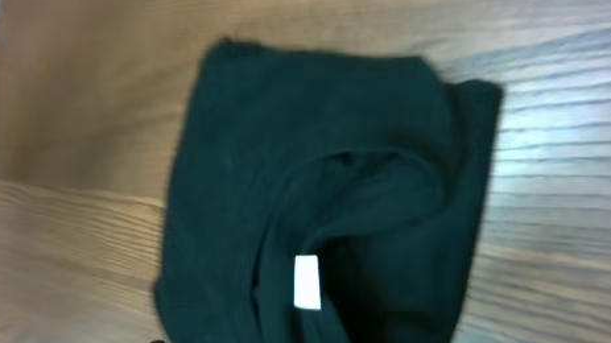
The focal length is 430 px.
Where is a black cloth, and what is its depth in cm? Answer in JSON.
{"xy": [334, 156], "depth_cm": 25.0}
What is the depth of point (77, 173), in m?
0.410
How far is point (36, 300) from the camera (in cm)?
45.1
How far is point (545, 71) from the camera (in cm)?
23.1
